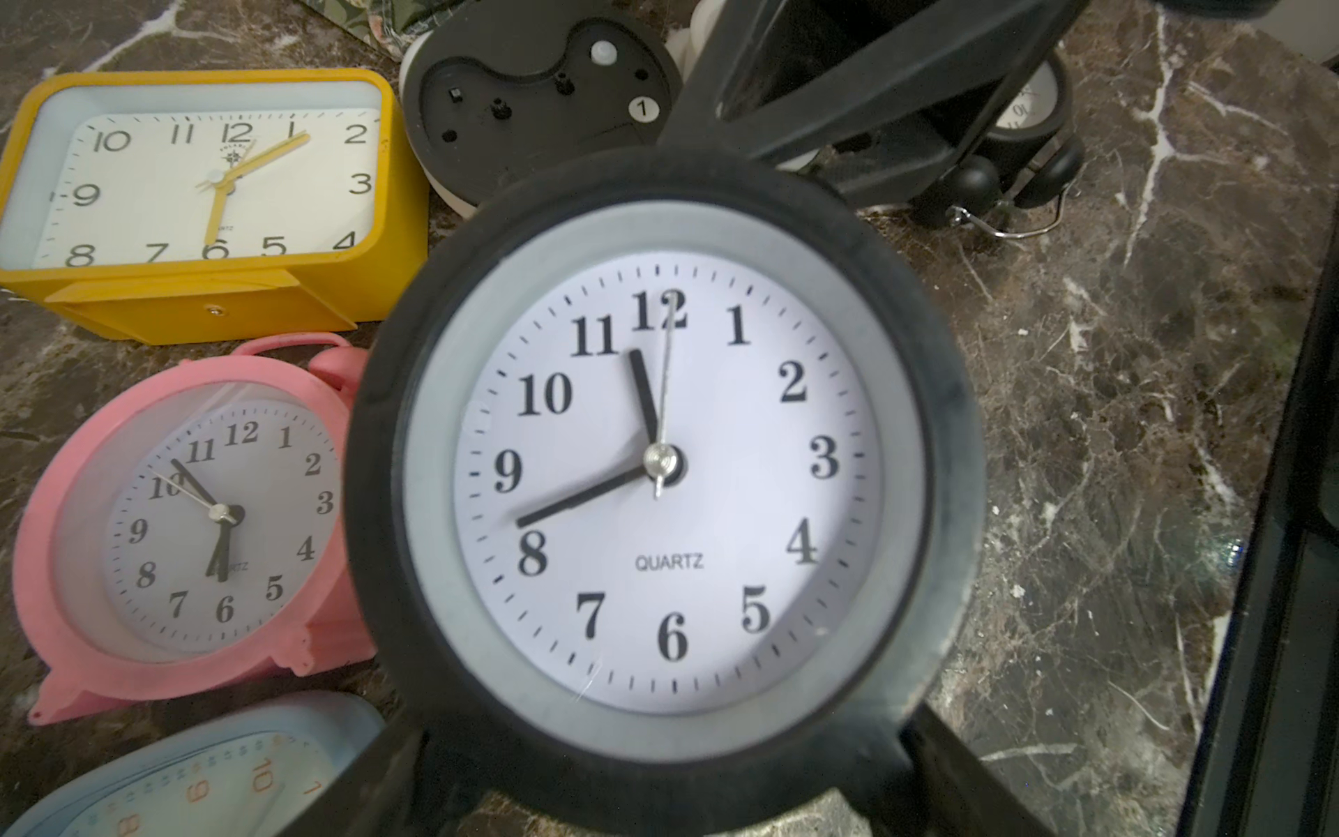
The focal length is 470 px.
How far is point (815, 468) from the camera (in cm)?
8.2
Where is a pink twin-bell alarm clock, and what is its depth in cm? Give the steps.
Pixel: (197, 520)
Edges: (166, 370), (227, 683)
Size in pixels = √((227 − 166)² + (683 − 370)²) = 319 px
Physical size ≈ 10.3 cm
Depth = focal length × physical size ÷ size in pixels = 470 × 10.3 ÷ 319 = 15.2 cm
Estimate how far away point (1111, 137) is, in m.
0.296
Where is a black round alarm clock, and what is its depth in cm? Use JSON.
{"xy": [666, 464], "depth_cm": 8.2}
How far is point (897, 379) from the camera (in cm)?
7.7
